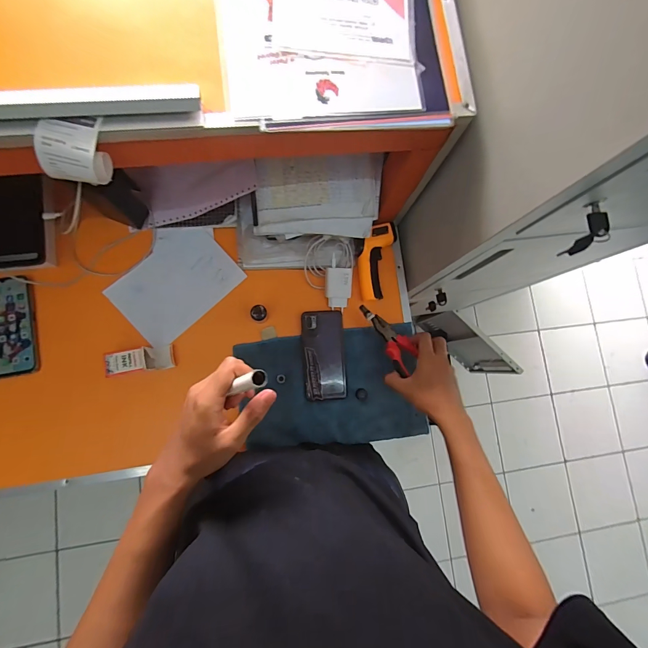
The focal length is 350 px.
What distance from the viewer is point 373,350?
666mm

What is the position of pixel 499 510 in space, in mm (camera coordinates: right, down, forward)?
(223, 238, 446)

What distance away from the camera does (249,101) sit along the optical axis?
1.232 ft

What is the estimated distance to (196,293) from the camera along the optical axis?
64.6 centimetres

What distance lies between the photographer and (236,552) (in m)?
0.314

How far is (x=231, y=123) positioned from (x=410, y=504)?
104.7 cm

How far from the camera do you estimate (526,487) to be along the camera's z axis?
150.9 cm

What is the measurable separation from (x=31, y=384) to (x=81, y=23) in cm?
83.0

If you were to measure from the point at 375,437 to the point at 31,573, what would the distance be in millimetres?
1499

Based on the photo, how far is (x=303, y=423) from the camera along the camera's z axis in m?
0.619

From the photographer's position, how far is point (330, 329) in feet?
2.148

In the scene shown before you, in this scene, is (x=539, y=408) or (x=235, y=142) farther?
(x=539, y=408)

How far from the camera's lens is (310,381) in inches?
25.04

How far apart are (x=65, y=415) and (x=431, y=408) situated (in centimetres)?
72.5

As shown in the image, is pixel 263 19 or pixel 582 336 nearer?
pixel 263 19

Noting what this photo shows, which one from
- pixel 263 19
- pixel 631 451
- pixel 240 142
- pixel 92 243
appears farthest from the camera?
pixel 631 451

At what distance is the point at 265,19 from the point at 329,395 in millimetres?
534

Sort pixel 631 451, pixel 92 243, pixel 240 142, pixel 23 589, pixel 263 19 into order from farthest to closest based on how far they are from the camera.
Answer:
pixel 631 451 > pixel 23 589 > pixel 92 243 > pixel 240 142 > pixel 263 19

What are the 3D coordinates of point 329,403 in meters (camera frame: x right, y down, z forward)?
(0.011, 0.145, 0.637)

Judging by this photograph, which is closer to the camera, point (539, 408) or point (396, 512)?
point (396, 512)

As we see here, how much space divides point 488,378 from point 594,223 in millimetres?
1329

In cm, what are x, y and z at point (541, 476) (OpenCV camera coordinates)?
(95.1, 66.8, 153.2)

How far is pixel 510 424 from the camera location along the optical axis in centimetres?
154.8
